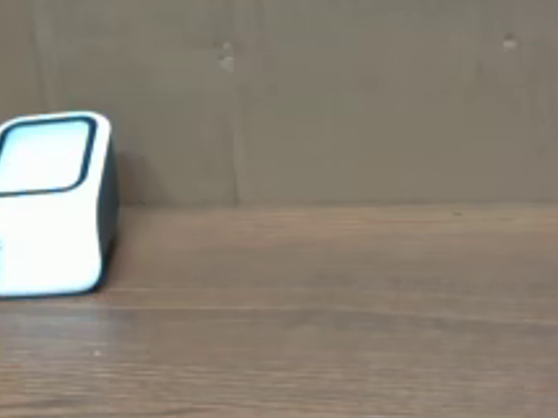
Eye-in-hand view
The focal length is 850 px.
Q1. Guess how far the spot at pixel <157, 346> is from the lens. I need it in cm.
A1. roughly 47.5 cm

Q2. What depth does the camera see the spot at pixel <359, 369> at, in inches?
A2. roughly 17.4 in

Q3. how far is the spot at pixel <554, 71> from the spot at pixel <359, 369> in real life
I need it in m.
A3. roughly 0.256 m

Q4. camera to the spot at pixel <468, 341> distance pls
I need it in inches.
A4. roughly 18.1 in

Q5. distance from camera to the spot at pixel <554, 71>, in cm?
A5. roughly 57.3 cm

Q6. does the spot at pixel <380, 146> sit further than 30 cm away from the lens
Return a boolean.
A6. true

